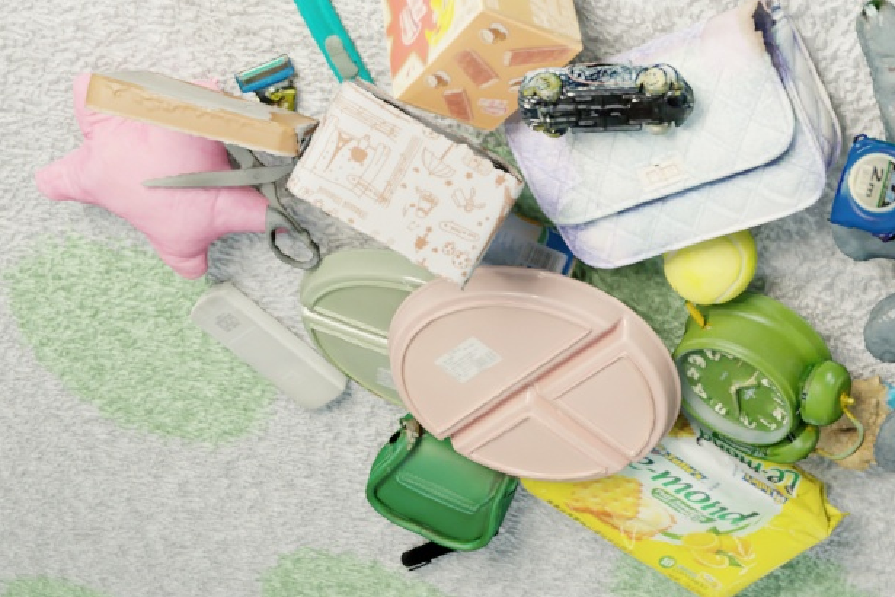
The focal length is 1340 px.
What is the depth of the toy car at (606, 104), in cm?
80.2
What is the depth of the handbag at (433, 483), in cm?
120.9
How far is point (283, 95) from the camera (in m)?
0.991
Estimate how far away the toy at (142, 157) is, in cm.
103.1
